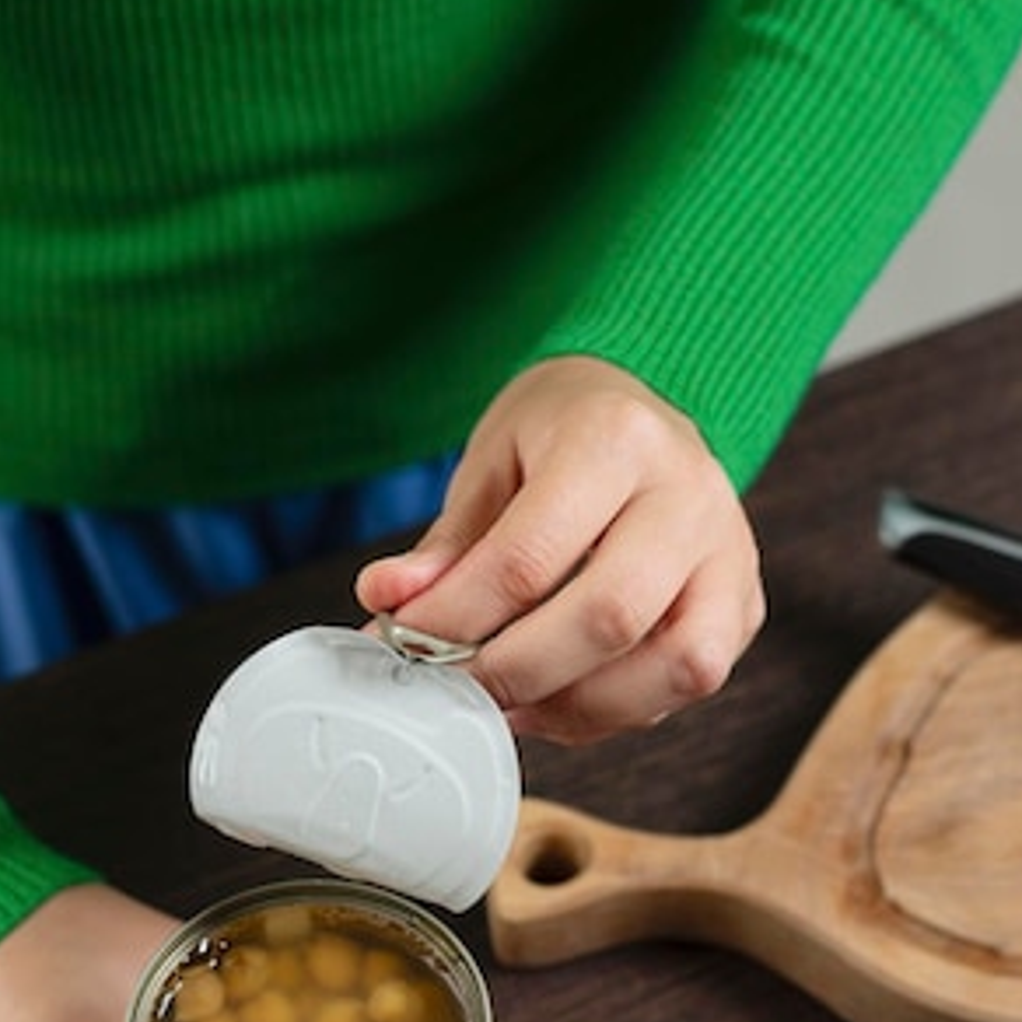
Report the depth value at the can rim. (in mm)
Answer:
739 millimetres
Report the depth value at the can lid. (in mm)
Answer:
683 millimetres
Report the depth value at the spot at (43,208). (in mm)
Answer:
934 millimetres
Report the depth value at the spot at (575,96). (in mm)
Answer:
968 millimetres
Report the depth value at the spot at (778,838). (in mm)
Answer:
849 millimetres
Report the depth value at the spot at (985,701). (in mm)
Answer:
875 millimetres
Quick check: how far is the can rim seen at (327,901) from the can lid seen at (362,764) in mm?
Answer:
63 millimetres
